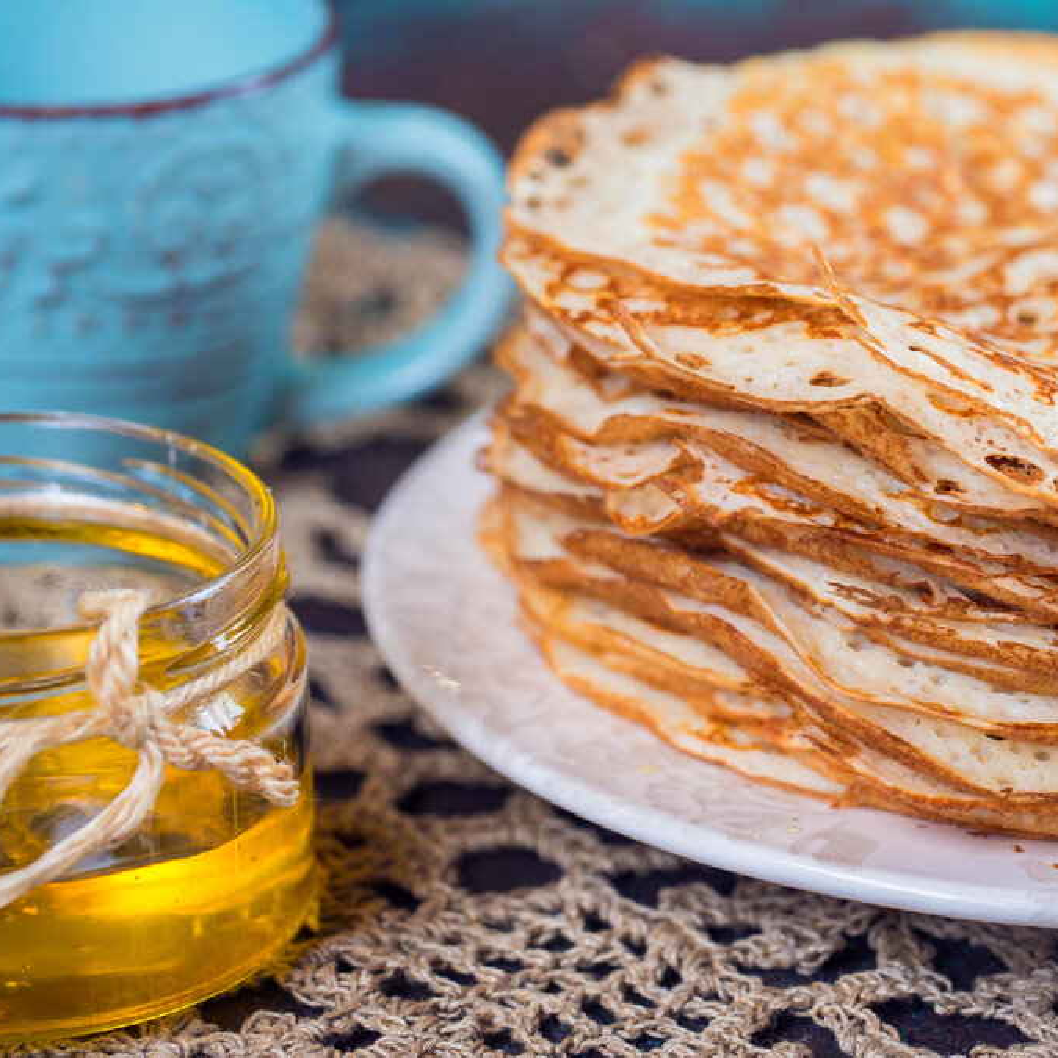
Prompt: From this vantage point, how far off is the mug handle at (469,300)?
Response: 59.5 centimeters.

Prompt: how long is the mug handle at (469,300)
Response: 6.5 centimeters.

